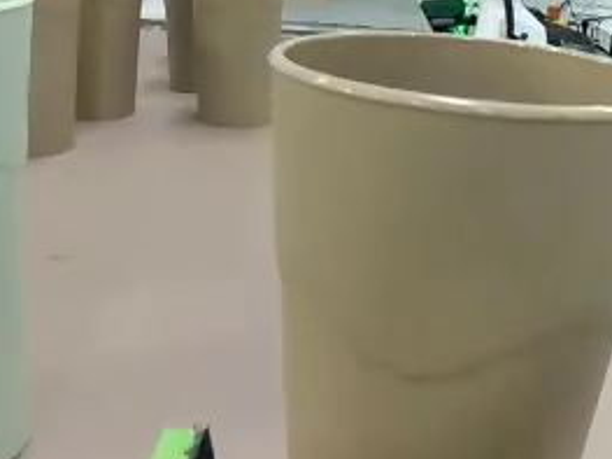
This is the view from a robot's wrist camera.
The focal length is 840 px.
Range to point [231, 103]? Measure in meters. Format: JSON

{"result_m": 0.729}

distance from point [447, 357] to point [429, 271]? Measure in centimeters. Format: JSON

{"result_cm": 1.9}

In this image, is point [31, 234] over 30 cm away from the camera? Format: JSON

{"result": true}

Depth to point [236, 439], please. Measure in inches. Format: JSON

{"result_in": 12.3}

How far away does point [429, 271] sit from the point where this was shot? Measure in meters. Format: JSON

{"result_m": 0.151}

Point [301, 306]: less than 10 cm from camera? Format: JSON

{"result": false}

